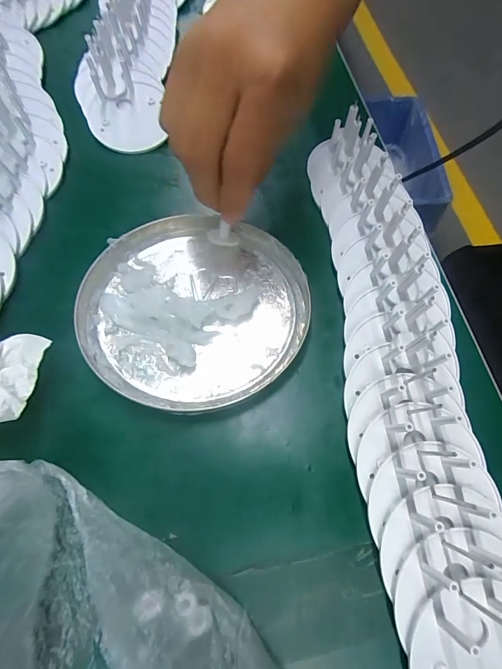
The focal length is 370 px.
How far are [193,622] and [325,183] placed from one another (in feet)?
0.865

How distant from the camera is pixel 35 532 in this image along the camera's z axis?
136 millimetres

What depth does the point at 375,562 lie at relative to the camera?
15.3cm

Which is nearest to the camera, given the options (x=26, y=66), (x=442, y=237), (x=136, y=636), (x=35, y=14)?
(x=136, y=636)

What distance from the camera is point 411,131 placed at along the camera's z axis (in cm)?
113.9

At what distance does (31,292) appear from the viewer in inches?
8.85

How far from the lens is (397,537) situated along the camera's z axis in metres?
0.152

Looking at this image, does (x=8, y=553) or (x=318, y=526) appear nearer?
(x=8, y=553)

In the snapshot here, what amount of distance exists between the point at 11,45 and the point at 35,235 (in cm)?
19.2

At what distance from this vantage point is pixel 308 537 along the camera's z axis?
16.1cm

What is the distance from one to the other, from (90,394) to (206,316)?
74 millimetres

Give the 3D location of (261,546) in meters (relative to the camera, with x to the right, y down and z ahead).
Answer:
(0.005, 0.097, 0.160)

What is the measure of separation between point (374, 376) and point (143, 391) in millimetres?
122

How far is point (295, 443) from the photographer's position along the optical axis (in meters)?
0.189

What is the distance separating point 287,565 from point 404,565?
51 mm

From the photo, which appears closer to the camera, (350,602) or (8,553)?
(8,553)

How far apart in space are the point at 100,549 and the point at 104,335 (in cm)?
11.3

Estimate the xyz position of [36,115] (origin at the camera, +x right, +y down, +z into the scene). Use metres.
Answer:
(-0.151, -0.153, 0.283)

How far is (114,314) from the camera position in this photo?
214 mm

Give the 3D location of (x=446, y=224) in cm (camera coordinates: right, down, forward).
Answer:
(54.1, -29.9, 99.3)

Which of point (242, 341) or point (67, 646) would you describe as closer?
point (67, 646)

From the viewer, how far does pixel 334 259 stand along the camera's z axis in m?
0.231

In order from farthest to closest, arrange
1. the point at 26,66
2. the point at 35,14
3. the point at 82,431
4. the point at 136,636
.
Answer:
1. the point at 35,14
2. the point at 26,66
3. the point at 82,431
4. the point at 136,636
